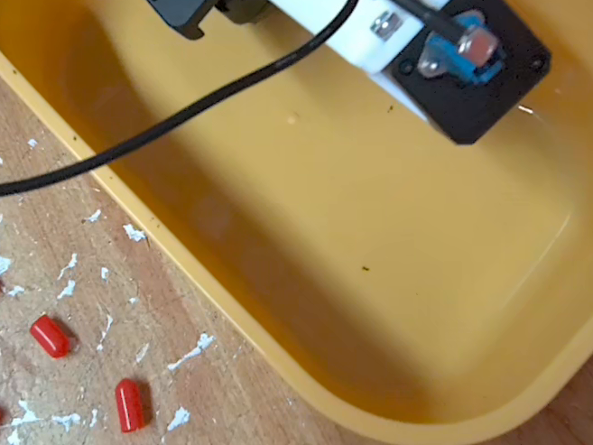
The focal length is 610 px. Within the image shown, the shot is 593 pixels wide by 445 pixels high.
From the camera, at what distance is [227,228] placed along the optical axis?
0.833ft

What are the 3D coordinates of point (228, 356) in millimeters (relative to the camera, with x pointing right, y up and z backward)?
(-29, -49, -238)

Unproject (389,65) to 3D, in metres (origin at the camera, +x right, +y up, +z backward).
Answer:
(0.026, 0.045, -0.192)

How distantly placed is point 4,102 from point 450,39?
0.201 m

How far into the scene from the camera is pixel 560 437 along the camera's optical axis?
9.29 inches

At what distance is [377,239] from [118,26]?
15.3 centimetres

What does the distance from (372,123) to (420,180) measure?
31mm

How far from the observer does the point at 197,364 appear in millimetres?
237

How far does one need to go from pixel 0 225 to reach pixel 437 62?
187mm

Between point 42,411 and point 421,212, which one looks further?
point 421,212

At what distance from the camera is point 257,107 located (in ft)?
0.893

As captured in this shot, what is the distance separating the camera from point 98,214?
254mm

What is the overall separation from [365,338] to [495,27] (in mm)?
112

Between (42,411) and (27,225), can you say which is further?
(27,225)

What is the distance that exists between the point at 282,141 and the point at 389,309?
0.261 ft

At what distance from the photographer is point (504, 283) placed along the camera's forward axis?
25.2cm

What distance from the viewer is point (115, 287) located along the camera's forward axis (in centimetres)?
24.5

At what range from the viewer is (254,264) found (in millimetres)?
249

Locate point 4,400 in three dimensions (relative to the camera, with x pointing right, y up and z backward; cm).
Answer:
(-11.8, -6.6, -22.8)

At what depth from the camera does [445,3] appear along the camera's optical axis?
194 millimetres
